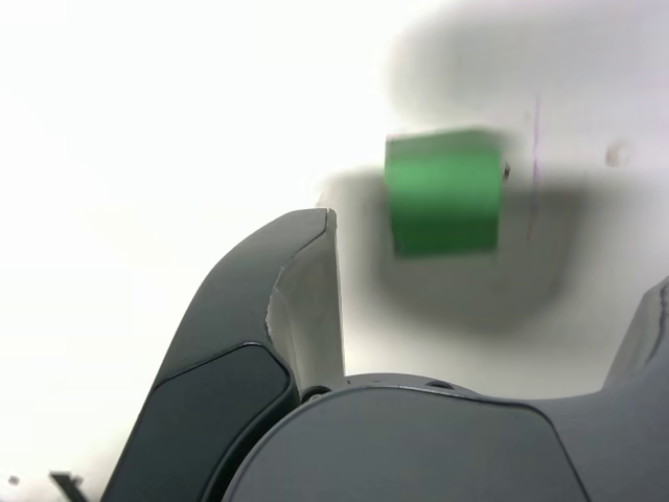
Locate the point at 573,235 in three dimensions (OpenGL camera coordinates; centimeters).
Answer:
(11.5, 0.7, -19.2)

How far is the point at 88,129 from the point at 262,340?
6.99 inches

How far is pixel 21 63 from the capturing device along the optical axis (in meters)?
0.19

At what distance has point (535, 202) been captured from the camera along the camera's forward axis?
18.7 centimetres

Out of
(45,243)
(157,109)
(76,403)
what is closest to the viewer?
(157,109)

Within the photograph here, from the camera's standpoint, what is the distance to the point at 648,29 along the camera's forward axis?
0.15m

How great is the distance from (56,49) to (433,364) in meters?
0.25

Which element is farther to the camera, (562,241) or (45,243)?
(45,243)

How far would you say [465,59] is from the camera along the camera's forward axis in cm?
16.3

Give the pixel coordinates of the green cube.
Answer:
(444, 205)

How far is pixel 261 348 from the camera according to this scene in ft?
0.24

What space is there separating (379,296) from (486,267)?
5.7cm

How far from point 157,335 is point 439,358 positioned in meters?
0.17

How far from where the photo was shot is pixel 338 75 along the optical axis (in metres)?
0.17

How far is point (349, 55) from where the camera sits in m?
0.17

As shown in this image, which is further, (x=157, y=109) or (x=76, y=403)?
(x=76, y=403)

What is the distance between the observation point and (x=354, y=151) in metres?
0.19

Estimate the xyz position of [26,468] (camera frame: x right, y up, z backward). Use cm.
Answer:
(-25.8, -18.3, -34.3)
